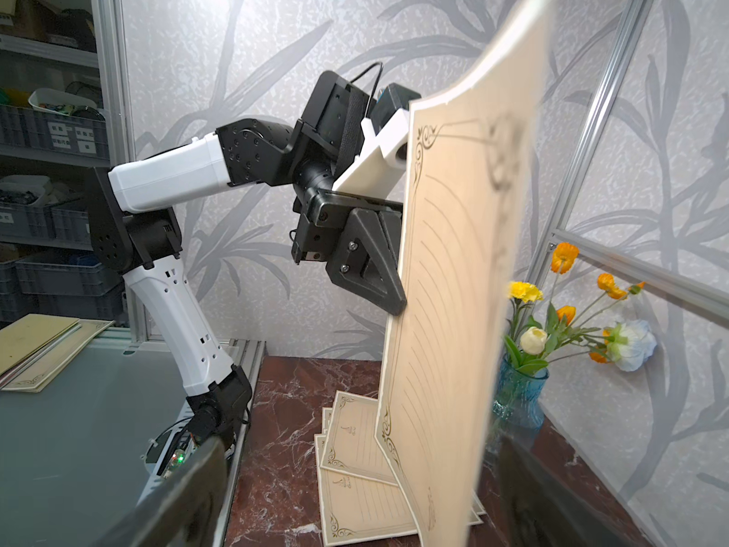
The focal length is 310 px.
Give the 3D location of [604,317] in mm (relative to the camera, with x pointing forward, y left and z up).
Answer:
(694, -535, -90)

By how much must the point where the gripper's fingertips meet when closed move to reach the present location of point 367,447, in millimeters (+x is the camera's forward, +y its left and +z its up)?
(499, -5, -263)

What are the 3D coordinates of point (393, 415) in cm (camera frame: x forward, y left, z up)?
(23.1, -2.1, -9.9)

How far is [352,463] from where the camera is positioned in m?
0.560

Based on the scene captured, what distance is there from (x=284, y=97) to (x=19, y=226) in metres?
1.908

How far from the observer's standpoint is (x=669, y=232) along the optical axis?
0.592 meters

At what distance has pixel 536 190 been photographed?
0.799 meters

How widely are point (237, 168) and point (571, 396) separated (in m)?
0.857

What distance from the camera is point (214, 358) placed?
0.464 m

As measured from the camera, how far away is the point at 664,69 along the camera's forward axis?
2.020 ft

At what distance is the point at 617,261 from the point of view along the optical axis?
2.167 ft

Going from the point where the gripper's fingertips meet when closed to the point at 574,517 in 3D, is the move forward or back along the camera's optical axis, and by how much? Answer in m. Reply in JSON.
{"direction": "back", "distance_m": 0.030}

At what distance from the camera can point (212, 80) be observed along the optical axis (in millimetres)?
608

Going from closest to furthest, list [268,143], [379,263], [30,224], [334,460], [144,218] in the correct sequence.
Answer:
[379,263] < [268,143] < [144,218] < [334,460] < [30,224]

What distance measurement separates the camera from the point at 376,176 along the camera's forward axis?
24.2 cm

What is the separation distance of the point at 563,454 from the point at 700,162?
0.583m

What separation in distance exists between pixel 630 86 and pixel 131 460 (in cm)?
117.9

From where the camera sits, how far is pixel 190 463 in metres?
0.080

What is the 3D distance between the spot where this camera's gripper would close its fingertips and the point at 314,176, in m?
0.258

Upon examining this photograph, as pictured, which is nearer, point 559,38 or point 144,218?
point 144,218

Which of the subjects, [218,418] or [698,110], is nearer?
[218,418]

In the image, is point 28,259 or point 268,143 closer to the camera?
point 268,143

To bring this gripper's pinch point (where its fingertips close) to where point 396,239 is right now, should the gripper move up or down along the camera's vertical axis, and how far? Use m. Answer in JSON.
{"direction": "up", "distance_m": 0.075}

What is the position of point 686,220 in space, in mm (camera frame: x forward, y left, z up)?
(569, -583, 89)

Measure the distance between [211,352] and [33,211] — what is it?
1878 mm

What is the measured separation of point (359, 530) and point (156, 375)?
0.510 meters

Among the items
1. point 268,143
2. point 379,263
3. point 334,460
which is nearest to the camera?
point 379,263
